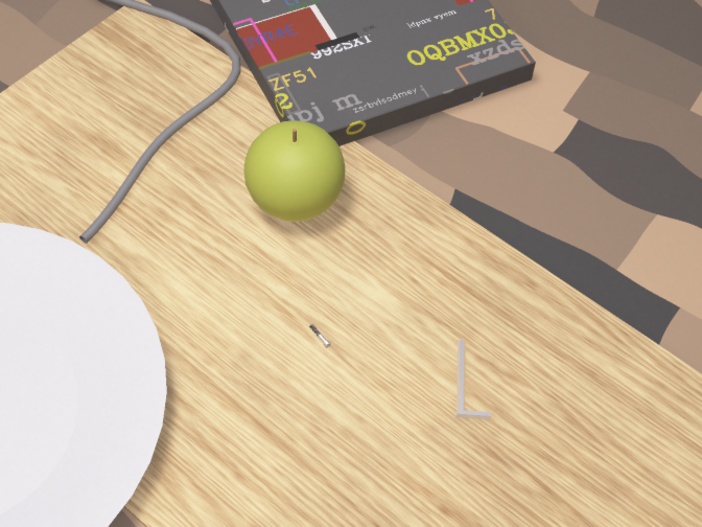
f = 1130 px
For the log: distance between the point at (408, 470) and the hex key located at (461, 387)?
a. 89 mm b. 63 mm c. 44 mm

b.

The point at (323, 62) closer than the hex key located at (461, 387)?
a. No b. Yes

a.

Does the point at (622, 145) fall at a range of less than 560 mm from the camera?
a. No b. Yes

a.

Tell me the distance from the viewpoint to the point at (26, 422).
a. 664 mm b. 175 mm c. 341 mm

a.

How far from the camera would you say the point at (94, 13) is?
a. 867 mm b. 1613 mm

a.

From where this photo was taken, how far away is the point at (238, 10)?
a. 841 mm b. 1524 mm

a.

